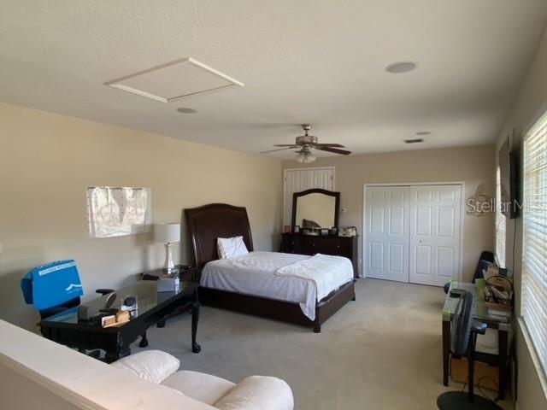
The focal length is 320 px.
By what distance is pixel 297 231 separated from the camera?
7039 millimetres

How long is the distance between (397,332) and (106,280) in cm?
365

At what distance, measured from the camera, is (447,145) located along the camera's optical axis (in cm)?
556

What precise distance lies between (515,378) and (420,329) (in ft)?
5.12

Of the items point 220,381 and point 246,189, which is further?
point 246,189

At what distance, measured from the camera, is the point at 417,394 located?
2.73 m

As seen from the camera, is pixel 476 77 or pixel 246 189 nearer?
pixel 476 77

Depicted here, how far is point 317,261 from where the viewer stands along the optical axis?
4887 millimetres

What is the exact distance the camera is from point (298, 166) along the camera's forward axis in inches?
286

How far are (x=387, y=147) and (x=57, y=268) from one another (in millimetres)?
5095

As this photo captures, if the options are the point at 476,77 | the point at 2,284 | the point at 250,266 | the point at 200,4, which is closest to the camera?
the point at 200,4

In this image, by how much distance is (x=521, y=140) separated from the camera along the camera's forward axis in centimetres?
243

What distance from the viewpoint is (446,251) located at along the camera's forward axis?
5863 mm

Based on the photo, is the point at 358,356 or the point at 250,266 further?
the point at 250,266

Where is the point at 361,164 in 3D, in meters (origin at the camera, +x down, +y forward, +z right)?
(-0.83, 6.59, 1.79)

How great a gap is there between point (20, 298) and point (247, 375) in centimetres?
239

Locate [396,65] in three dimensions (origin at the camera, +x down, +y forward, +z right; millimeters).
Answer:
(-949, 2186, 833)

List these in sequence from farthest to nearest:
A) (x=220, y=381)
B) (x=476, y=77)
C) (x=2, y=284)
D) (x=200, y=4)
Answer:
1. (x=2, y=284)
2. (x=476, y=77)
3. (x=220, y=381)
4. (x=200, y=4)

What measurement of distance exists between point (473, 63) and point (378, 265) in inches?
195

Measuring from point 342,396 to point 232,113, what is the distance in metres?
2.86

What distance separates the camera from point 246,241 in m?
6.08

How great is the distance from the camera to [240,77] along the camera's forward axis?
240 centimetres

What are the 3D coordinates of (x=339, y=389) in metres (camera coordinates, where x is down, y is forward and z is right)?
(1.60, 2.79, 0.57)
